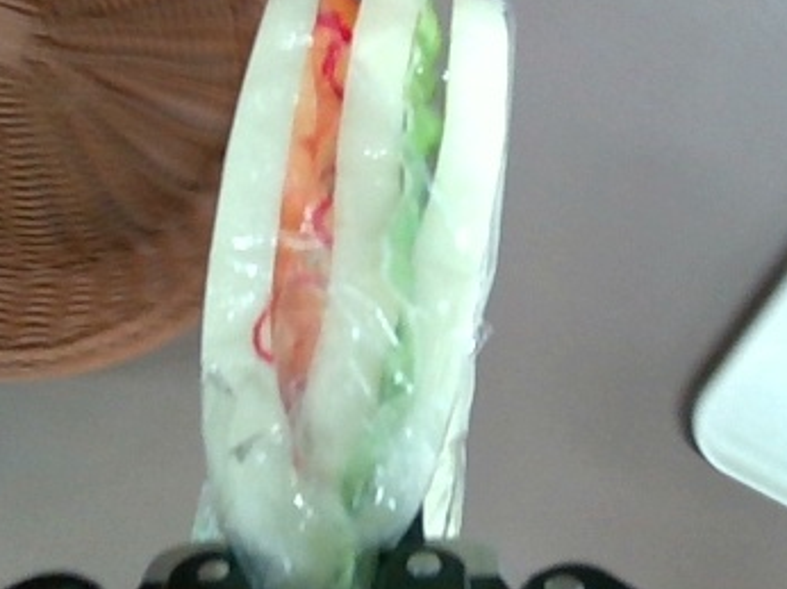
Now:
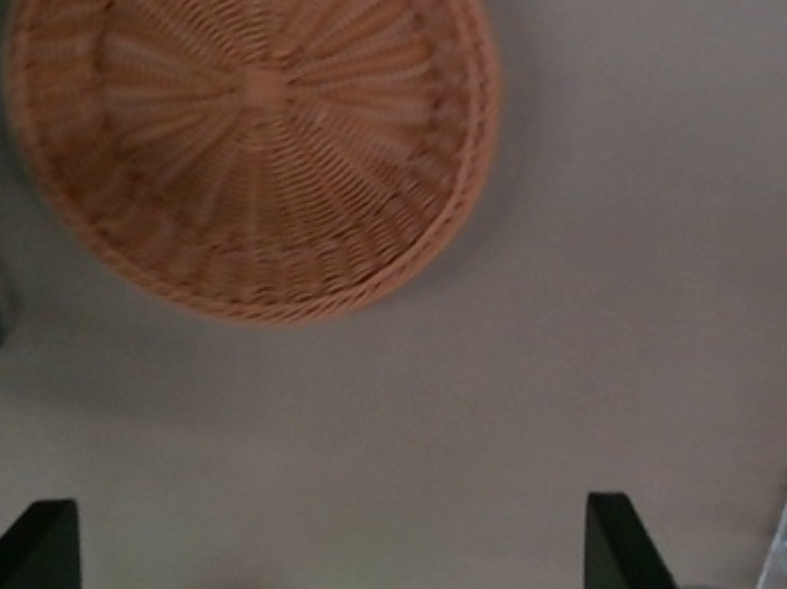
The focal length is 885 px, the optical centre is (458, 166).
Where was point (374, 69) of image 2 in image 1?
[165, 51]
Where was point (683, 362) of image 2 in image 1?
[492, 537]
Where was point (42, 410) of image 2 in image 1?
out of view
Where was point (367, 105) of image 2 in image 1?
[144, 98]
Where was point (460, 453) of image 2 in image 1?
out of view
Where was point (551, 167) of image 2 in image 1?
hidden
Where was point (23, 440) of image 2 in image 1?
out of view
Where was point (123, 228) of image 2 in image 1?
out of view
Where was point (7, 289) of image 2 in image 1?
out of view
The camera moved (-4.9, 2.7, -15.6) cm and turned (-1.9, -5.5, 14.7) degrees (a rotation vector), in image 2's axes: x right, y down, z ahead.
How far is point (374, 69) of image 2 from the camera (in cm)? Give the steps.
In image 1: (165, 51)
Lens distortion: small
Corrected for the turn = (165, 51) rotated by (1.9, 5.5, -14.7) degrees = (232, 91)
Parallax in x = 232 - 374 = -142 px
Pixels from centre = 232 - 458 = -226 px
Depth = (focal length × move right - pixels from centre × move ahead) / parallax = (885 × (-4.9) - (-226) × (-15.6)) / (-142) = (-4336.5 - 3525.6) / (-142) = -7862.1 / (-142) = 55.4 cm
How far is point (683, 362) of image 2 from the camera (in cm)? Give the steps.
In image 1: (492, 537)
Lens distortion: small
Corrected for the turn = (492, 537) rotated by (1.9, 5.5, -14.7) degrees = (666, 476)
Parallax in y = 476 - 362 = 114 px
Pixels from centre = 476 - 166 = 310 px
Depth = (focal length × move down - pixels from centre × move ahead) / parallax = (885 × 2.7 - 310 × (-15.6)) / 114 = (2389.5 - (-4836)) / 114 = 7225.5 / 114 = 63.4 cm
